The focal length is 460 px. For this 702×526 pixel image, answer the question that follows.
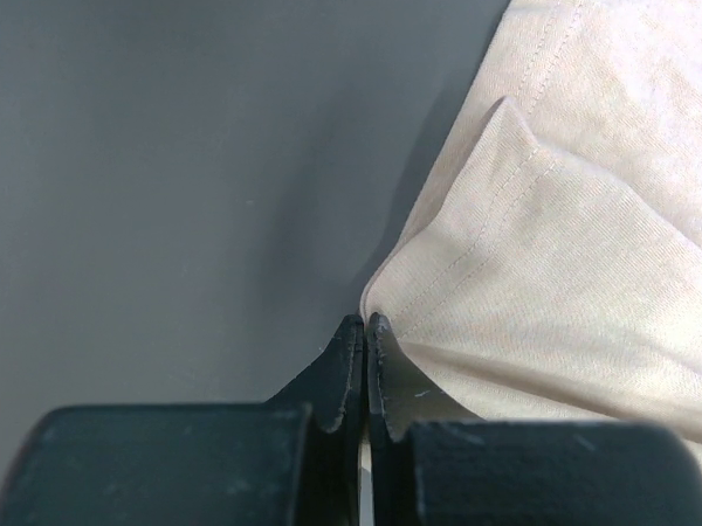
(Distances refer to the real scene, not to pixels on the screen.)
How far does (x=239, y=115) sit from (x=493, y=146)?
0.269ft

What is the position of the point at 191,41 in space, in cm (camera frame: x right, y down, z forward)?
(-5.0, -7.0, 14.5)

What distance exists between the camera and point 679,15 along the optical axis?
151 millimetres

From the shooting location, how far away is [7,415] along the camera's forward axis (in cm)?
14.9

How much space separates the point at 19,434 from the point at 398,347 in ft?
0.426

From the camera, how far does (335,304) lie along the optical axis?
0.499ft

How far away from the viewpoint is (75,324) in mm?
148

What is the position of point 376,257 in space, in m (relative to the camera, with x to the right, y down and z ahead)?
(0.008, -0.002, 0.152)

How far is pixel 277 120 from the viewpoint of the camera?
0.486 feet

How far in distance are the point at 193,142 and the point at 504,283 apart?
0.110m

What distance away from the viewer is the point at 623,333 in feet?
0.493

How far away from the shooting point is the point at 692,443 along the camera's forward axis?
0.515 ft

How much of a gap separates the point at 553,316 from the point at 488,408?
3.8 centimetres

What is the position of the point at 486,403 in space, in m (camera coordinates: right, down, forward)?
(0.045, 0.047, 0.150)

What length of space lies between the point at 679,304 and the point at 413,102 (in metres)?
0.113

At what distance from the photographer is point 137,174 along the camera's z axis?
0.147m

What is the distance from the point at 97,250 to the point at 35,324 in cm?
3.1

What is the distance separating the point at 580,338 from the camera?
150 mm
